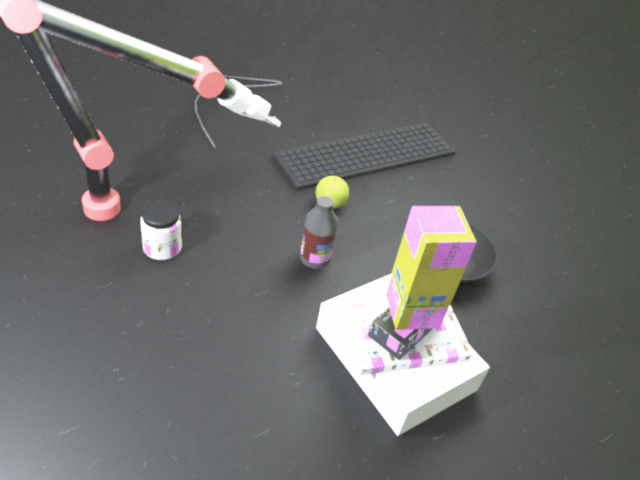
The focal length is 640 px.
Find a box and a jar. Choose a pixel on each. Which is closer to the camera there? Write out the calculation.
Box: pixel (429, 266), depth ~ 89.4 cm
Jar: pixel (161, 230), depth ~ 114.6 cm
Compare the depths: 89.4 < 114.6
Closer to the camera: box
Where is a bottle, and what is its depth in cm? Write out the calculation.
Location: (319, 234)
Edges: (304, 228), (334, 235)
Apparent span = sqrt((334 - 304)**2 + (235 - 228)**2) = 31 px
Physical span ~ 5.8 cm
Distance from the camera = focal length * physical span / apparent span = 640 * 5.8 / 31 = 119.7 cm
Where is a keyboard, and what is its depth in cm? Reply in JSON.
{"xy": [362, 154], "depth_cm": 149.6}
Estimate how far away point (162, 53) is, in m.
1.082
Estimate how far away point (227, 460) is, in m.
0.937
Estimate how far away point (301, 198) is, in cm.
138.1
